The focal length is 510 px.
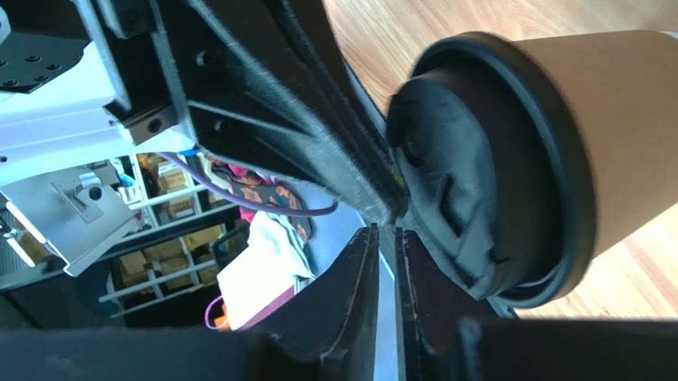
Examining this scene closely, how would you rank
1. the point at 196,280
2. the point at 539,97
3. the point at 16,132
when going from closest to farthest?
the point at 539,97 < the point at 16,132 < the point at 196,280

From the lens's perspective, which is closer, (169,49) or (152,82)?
(169,49)

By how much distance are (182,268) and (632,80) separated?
4562mm

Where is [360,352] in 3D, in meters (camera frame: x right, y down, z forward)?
(0.004, 0.026, 0.083)

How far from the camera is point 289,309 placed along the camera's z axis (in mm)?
87

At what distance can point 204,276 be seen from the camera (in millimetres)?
4457

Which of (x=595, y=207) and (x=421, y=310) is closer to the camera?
(x=421, y=310)

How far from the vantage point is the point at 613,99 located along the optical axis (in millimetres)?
131

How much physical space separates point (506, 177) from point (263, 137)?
0.096 meters

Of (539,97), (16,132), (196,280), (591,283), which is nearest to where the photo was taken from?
(539,97)

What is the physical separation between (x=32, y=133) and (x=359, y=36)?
0.292 metres

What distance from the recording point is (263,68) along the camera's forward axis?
0.484 feet

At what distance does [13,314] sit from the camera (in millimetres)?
4314

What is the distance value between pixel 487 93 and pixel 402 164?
48 millimetres

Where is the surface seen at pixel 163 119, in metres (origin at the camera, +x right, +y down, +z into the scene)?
(-0.063, -0.026, 0.189)

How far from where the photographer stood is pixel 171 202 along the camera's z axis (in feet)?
14.377

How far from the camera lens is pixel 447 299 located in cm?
8.8

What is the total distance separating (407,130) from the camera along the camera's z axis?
0.522 ft

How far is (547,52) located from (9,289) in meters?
4.999

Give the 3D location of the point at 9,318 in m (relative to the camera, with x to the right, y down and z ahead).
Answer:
(-2.597, 1.015, 4.289)

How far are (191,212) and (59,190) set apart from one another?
3.489 m

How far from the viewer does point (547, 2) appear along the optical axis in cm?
22.5

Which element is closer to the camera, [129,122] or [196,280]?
[129,122]
